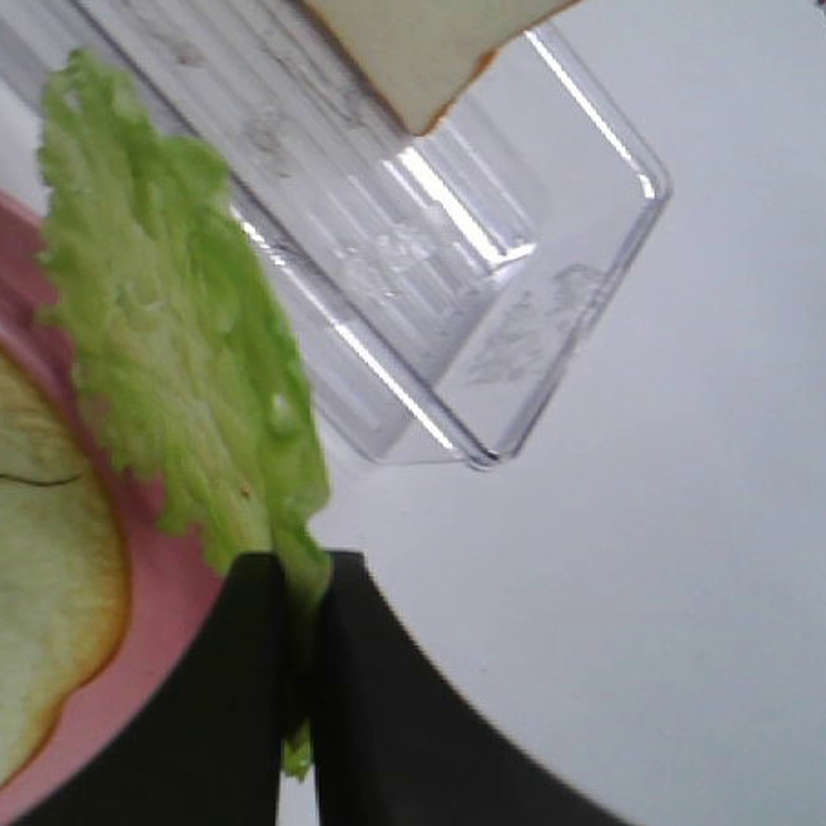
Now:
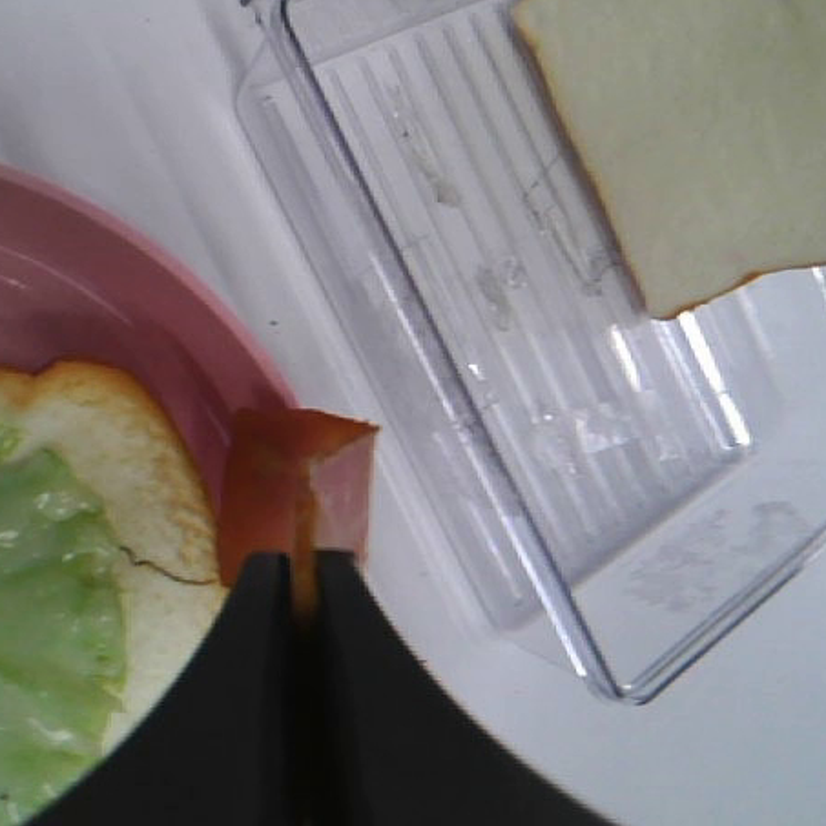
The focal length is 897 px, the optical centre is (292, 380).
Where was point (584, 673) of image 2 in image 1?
[460, 455]
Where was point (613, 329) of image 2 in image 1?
[384, 156]
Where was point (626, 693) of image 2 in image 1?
[499, 455]
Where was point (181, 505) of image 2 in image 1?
[19, 410]
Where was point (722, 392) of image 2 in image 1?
[494, 193]
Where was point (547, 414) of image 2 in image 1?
[351, 248]
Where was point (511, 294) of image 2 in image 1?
[284, 141]
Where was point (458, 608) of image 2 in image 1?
[327, 449]
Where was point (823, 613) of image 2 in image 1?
[633, 365]
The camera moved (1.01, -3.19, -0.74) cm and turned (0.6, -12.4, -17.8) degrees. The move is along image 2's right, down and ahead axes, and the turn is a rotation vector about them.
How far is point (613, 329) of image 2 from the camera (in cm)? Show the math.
In image 1: (384, 156)
Lens distortion: small
Without the rotation = (384, 156) rotated by (-0.6, 12.4, 17.8) degrees = (652, 226)
Parallax in y = 226 - 329 = -103 px
Pixels from centre = 226 - 380 = -154 px
Depth = (focal length · move down - pixels from centre · move ahead) / parallax = (897 · (-3.19) - (-154) · (-0.74)) / (-103) = (-2861.43 - 113.96) / (-103) = -2975.39 / (-103) = 28.9 cm
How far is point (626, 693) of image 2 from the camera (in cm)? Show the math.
In image 1: (499, 455)
Lens distortion: small
Without the rotation = (499, 455) rotated by (-0.6, 12.4, 17.8) degrees = (677, 566)
Parallax in y = 566 - 693 = -127 px
Pixels from centre = 566 - 380 = 186 px
Depth = (focal length · move down - pixels from centre · move ahead) / parallax = (897 · (-3.19) - 186 · (-0.74)) / (-127) = (-2861.43 - (-137.64)) / (-127) = -2723.79 / (-127) = 21.4 cm
